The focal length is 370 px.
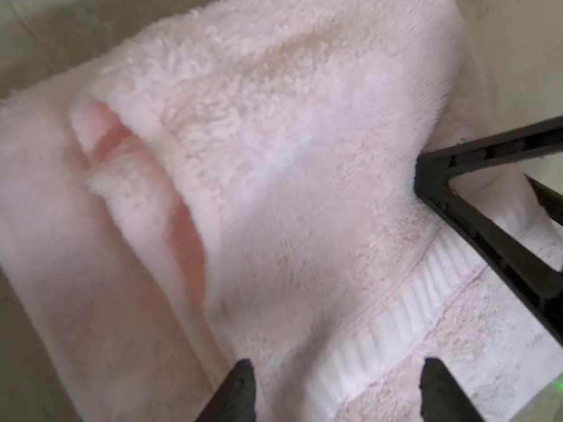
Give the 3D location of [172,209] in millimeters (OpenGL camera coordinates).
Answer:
(-26, 1, -98)

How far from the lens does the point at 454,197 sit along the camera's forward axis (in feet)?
0.409

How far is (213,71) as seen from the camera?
0.321ft

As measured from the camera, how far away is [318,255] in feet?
0.393

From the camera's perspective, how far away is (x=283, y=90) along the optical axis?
0.103 metres

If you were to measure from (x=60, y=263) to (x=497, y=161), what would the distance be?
0.411 feet

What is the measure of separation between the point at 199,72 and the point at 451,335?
12.4cm

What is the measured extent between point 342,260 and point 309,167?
3.2 centimetres

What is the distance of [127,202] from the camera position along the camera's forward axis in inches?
3.74

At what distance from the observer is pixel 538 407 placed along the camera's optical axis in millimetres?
196

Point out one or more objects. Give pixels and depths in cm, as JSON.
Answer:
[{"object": "towel", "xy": [276, 132], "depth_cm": 10.4}]

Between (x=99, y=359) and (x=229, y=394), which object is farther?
(x=99, y=359)

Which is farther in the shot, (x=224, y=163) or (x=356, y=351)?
(x=356, y=351)

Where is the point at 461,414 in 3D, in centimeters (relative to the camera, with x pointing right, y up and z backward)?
(3.6, -3.8, -7.3)

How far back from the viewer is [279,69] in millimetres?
104

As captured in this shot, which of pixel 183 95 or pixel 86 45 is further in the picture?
pixel 86 45

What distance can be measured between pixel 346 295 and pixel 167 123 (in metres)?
0.073

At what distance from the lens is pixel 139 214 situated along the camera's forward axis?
3.78 inches
